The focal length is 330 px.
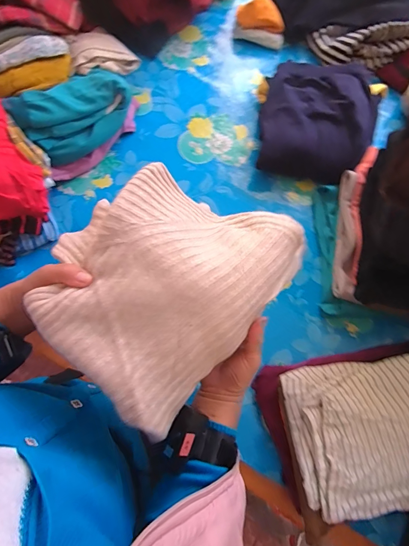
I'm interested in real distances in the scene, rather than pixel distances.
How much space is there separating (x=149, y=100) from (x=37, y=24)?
0.942 feet

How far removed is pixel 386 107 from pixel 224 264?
869 millimetres

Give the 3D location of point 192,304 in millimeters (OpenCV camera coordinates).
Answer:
(-12, 32, 331)

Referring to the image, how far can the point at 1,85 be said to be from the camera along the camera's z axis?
737 millimetres

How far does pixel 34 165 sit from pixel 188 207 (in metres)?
0.457

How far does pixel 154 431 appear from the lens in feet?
1.032

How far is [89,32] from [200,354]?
0.947 metres

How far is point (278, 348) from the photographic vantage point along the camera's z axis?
723 millimetres

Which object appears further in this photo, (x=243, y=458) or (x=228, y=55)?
(x=228, y=55)

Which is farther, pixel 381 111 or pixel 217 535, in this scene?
pixel 381 111

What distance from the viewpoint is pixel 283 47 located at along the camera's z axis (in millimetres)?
957

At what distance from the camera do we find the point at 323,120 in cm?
79.1

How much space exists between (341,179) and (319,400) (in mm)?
505

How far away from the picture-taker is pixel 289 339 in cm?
73.2

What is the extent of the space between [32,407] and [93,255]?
17.4cm

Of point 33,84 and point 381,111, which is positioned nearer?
point 33,84

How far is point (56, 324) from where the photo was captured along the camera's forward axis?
12.45 inches

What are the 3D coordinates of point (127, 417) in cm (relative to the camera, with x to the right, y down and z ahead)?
(-7.1, 13.5, 30.7)

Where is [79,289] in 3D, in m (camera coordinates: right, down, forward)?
(-0.126, 0.016, 0.331)

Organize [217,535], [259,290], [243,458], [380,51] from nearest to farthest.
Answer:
1. [217,535]
2. [259,290]
3. [243,458]
4. [380,51]

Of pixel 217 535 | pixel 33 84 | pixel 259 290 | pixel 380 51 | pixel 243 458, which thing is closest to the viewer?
pixel 217 535

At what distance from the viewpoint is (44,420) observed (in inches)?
13.45

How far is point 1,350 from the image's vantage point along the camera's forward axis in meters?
0.355
